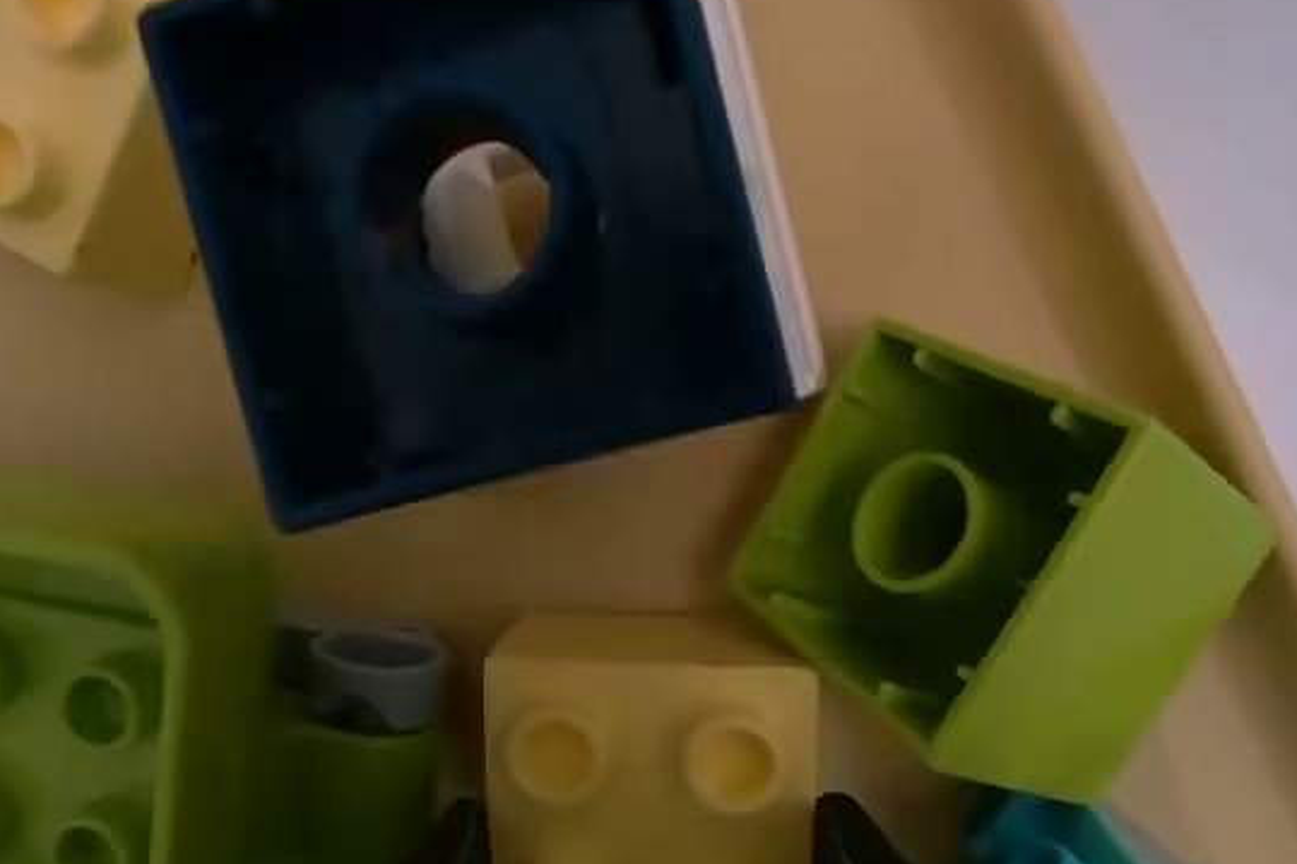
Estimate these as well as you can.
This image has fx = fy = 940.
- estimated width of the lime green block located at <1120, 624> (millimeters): 42
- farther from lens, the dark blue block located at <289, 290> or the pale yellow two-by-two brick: pale yellow two-by-two brick
